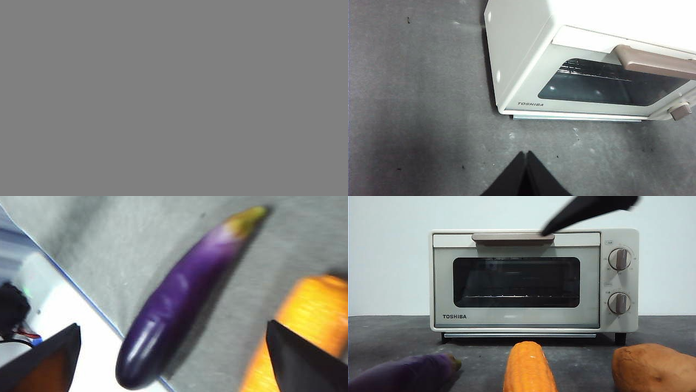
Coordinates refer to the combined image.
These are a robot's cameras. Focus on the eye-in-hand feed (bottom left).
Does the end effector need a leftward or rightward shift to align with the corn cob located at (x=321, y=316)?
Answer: right
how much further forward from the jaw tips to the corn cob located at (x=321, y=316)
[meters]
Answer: ~0.090 meters
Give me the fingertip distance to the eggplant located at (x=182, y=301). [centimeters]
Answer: ~16.4 centimeters
